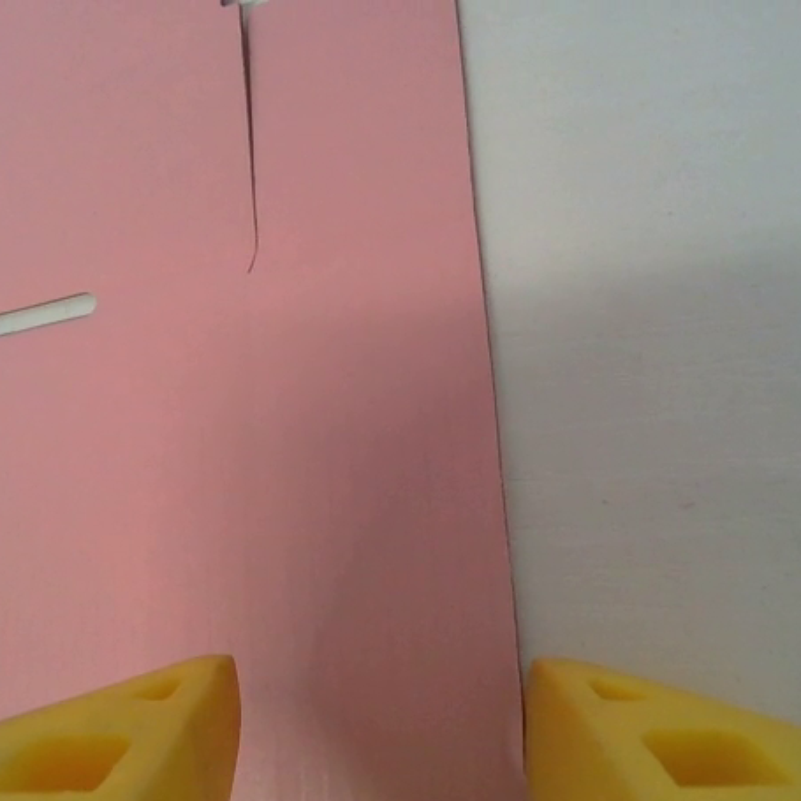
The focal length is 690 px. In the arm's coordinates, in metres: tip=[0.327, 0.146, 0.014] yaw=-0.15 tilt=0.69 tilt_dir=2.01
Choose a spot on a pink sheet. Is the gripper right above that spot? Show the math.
Pink sheet: at (235, 462)
Where the gripper would land: (403, 676)
Gap right in the picture ≈ -0.028 m
Gap up in the picture ≈ 0.031 m
Picture right, in the arm's axes = (cos(yaw), sin(yaw)) = (cos(-0.15), sin(-0.15)) = (0.989, -0.149)
Picture up, in the arm's axes = (-sin(yaw), cos(yaw)) = (0.149, 0.989)
Move = gap right × picture right + gap up × picture up = -0.028 × (0.989, -0.149) + 0.031 × (0.149, 0.989) = (-0.023, 0.035) m
Goal = tip + move = (0.327, 0.146) + (-0.023, 0.035) = (0.304, 0.181) m
Length of the move = √((-0.023)² + 0.035²) = 0.042 m
Lined up (within 0.02 m)? 0.042 ≥ 0.02, so no
